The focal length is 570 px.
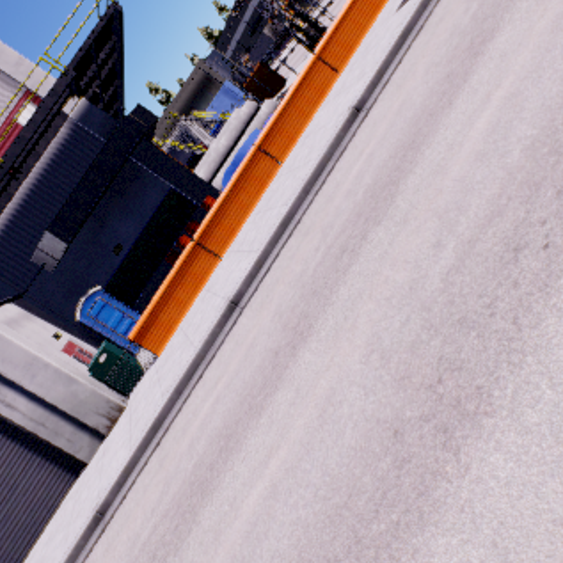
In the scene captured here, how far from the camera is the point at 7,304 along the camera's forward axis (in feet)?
63.7

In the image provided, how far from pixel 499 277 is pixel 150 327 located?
12.4 meters

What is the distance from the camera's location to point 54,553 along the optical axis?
12.6 metres

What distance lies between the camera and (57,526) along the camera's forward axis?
14.2 m

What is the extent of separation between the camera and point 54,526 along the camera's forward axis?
48.2 feet

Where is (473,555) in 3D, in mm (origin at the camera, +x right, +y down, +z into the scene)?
(1070, 1545, 3431)

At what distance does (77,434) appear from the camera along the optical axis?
15550 mm

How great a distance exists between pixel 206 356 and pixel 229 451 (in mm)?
4235

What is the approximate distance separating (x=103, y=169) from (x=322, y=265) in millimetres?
15445

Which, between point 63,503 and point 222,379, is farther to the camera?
point 63,503

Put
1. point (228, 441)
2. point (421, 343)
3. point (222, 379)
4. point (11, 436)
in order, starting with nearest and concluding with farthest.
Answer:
1. point (421, 343)
2. point (228, 441)
3. point (222, 379)
4. point (11, 436)

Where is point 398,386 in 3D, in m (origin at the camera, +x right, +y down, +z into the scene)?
(0.99, 0.89, 5.09)

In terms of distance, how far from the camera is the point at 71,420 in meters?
15.5

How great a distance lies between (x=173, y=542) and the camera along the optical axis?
297 inches

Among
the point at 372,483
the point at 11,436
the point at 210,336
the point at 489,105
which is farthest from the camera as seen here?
the point at 11,436

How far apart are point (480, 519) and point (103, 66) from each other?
82.6ft

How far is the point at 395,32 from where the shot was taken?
13230 mm

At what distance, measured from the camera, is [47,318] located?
21410 millimetres

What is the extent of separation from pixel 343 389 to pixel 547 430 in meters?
2.61

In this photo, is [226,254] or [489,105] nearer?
[489,105]

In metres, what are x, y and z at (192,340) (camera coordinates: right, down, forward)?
(-2.09, 1.31, 12.99)

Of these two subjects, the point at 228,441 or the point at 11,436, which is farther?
the point at 11,436

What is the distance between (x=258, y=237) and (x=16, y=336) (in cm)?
749
